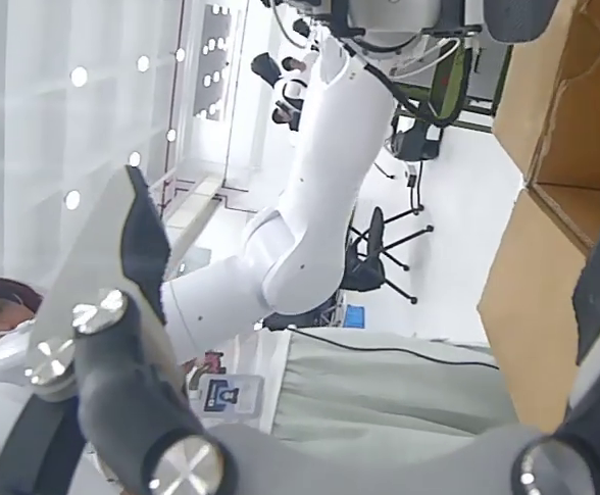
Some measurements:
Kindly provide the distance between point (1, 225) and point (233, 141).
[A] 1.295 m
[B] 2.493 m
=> [B]
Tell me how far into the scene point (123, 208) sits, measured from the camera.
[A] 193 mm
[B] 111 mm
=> [B]
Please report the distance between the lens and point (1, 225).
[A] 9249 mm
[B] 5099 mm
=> [B]
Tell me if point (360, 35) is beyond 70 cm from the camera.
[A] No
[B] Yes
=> [A]
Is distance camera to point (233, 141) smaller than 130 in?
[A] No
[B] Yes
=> [A]
